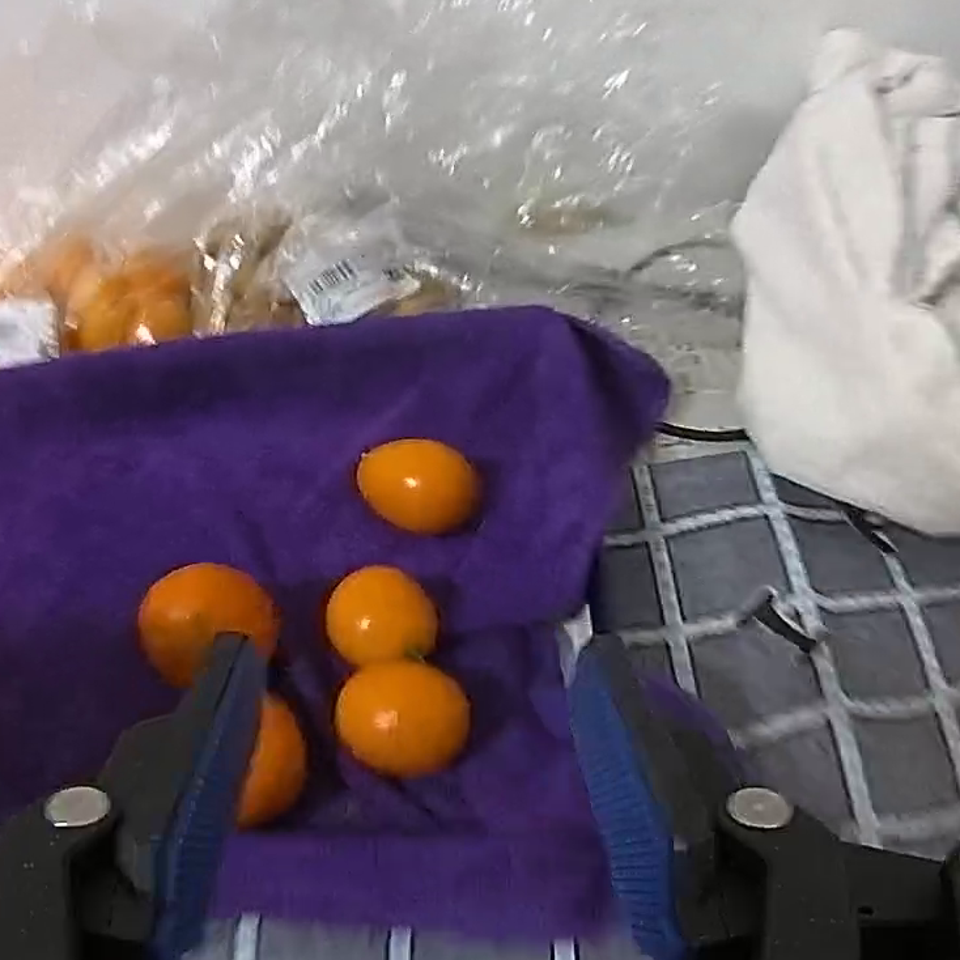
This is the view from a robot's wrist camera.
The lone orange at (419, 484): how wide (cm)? Around 4 cm.
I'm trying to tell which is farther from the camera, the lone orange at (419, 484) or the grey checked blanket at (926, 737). The lone orange.
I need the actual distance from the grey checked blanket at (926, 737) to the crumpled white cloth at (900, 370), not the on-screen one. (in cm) Around 11 cm.
